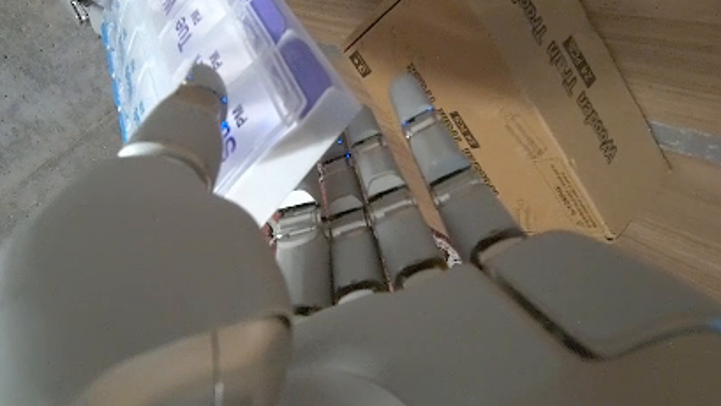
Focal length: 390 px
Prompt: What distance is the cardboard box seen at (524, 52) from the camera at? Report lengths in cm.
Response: Maybe 24.5 centimetres.

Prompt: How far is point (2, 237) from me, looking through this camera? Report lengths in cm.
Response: Maybe 70.1 centimetres.

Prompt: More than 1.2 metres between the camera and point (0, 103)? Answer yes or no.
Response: No

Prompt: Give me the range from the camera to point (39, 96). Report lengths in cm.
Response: About 67.3 centimetres from the camera.

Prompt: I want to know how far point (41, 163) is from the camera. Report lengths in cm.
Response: Maybe 71.0 centimetres.

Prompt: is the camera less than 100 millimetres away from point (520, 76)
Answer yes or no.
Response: No

